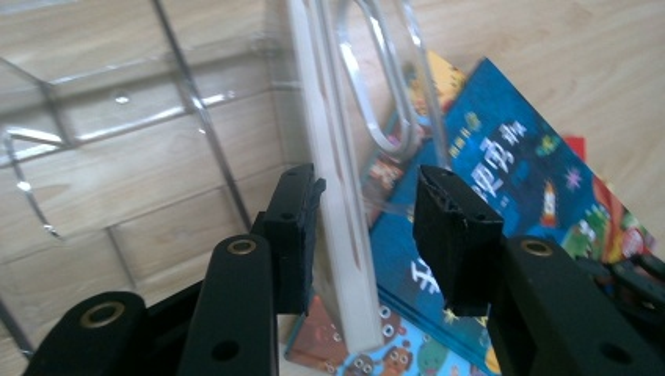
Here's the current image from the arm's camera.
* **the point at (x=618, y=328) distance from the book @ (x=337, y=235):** 9.3 cm
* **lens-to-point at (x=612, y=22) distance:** 37.4 cm
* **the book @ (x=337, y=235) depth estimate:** 13.5 cm
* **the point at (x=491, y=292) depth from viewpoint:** 8.1 cm
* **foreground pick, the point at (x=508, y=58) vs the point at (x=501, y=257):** The point at (x=501, y=257)
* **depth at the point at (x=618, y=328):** 5.4 cm
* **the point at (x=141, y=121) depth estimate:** 22.9 cm
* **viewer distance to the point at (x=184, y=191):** 23.9 cm
